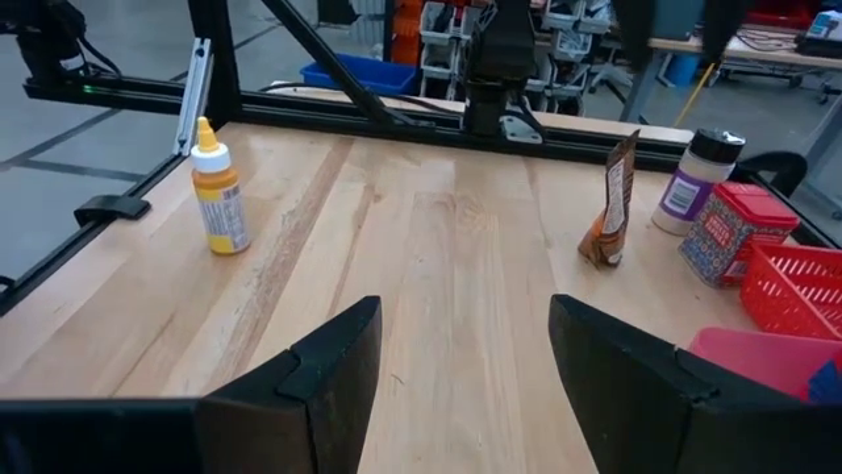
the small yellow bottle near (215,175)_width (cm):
3.3
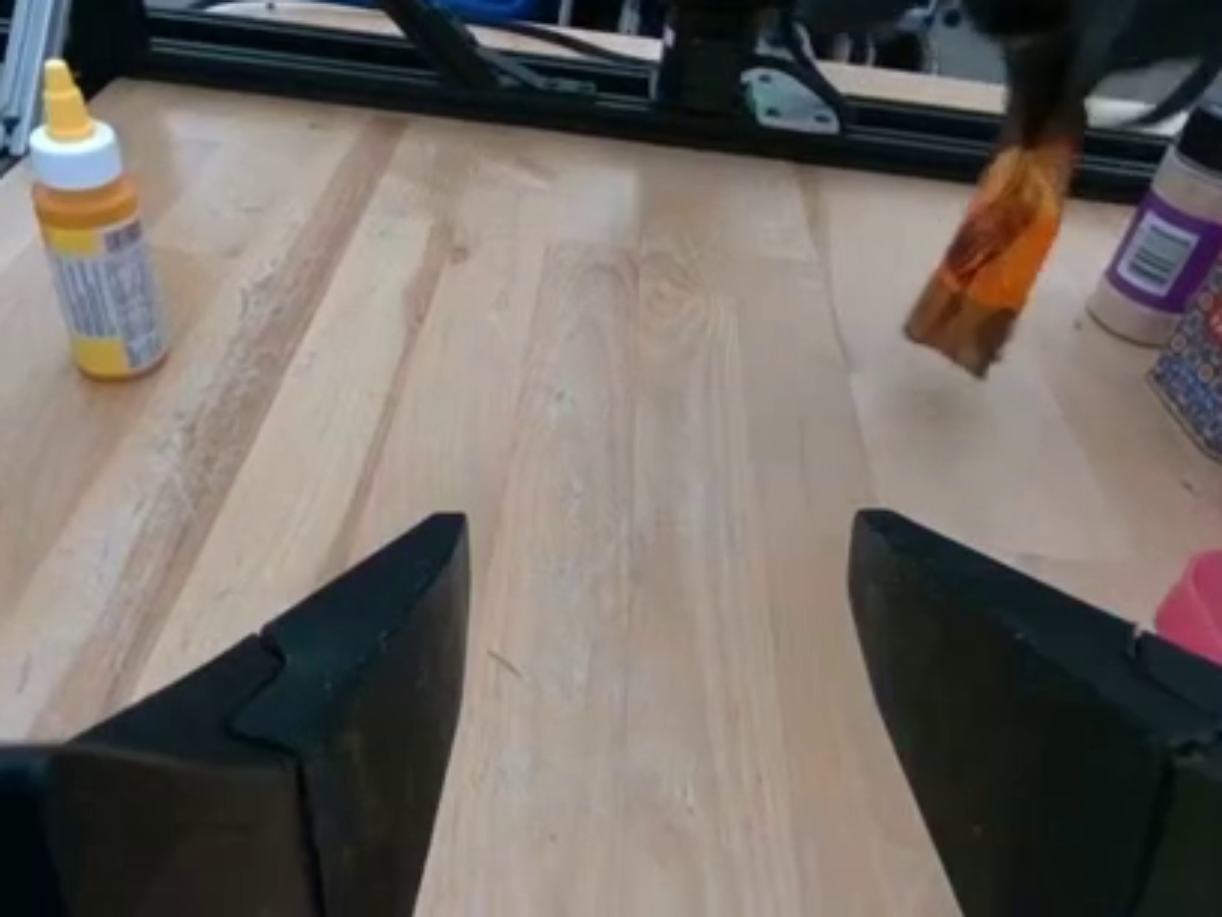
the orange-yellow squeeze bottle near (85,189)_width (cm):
3.2
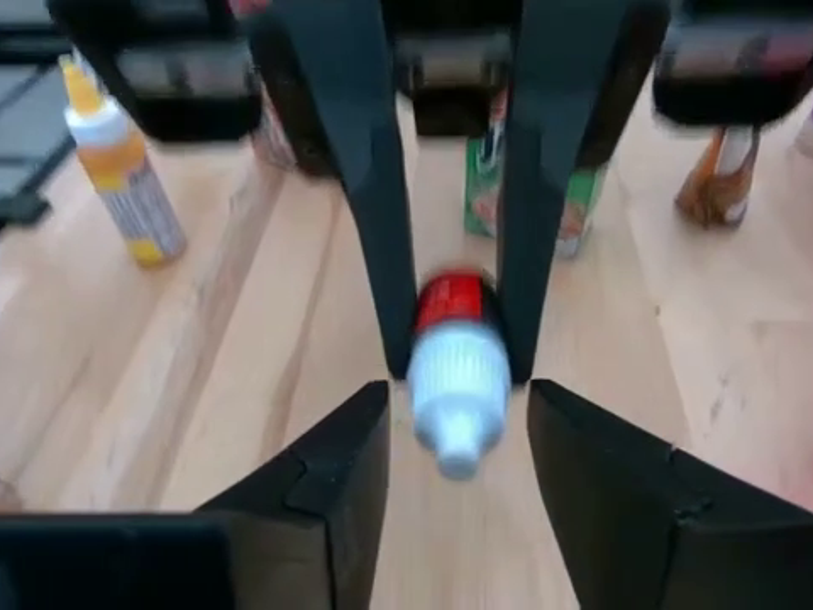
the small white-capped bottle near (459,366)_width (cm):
1.7
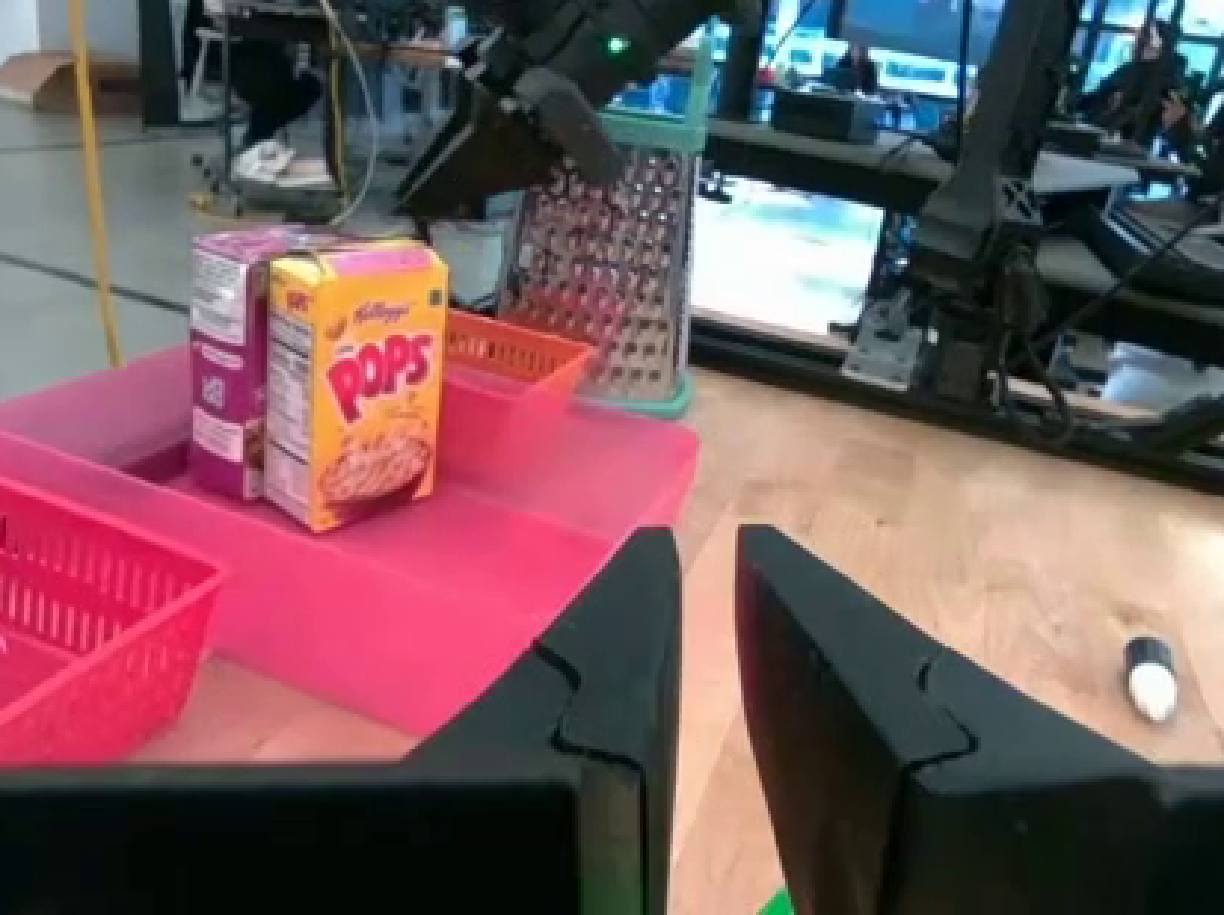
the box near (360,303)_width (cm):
7.9
